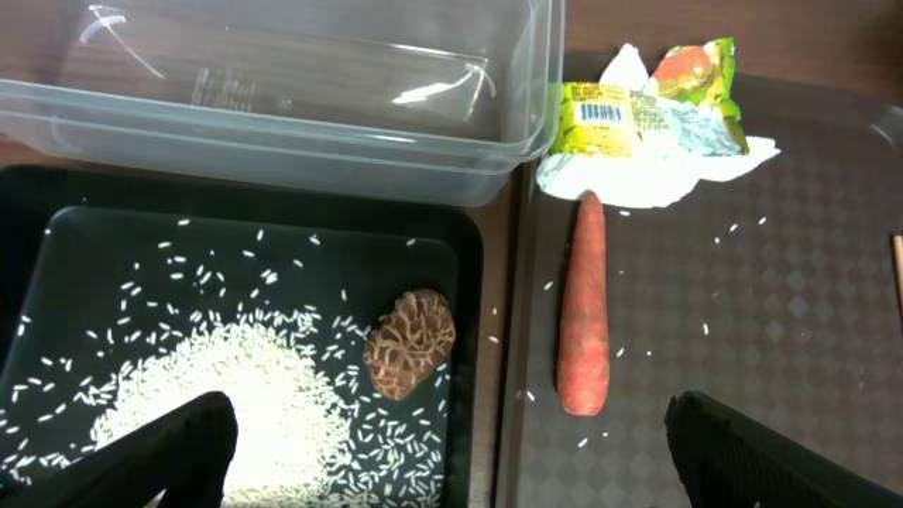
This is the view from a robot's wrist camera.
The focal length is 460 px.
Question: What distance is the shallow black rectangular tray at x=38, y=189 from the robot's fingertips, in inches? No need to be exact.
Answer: 12 in

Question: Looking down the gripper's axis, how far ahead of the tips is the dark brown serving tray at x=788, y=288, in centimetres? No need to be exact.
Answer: 19 cm

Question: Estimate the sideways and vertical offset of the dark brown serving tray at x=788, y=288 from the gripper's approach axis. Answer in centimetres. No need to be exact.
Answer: 22 cm to the right; 8 cm down

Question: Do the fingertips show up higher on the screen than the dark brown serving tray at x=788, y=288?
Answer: no

